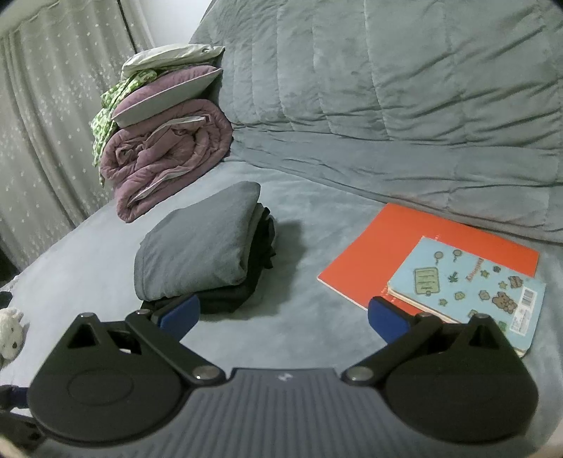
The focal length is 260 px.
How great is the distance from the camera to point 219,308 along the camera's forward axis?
0.958 feet

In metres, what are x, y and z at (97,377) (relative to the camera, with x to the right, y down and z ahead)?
(-0.046, 0.036, 0.045)

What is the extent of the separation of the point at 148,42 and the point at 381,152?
2487mm

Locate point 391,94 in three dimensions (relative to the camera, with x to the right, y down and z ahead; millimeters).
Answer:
(155, -196, 310)

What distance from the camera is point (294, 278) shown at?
32.1 cm

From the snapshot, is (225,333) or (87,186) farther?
(87,186)

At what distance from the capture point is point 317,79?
16.76 inches

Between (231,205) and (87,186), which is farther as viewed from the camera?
(87,186)

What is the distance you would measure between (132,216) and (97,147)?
0.33 m

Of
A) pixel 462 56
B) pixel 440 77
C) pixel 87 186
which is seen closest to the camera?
pixel 462 56

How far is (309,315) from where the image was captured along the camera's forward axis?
267mm

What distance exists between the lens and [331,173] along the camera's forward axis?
45.6 centimetres

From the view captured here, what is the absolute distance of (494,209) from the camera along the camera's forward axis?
0.725 feet

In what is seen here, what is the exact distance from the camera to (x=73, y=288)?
0.54 meters

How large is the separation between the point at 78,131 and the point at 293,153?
87.03 inches

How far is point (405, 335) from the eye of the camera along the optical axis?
7.2 cm

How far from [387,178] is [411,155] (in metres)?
0.05

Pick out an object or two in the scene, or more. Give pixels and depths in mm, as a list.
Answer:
- light blue sticker-covered notebook (468, 285): 201 mm
- orange notebook (405, 240): 287 mm
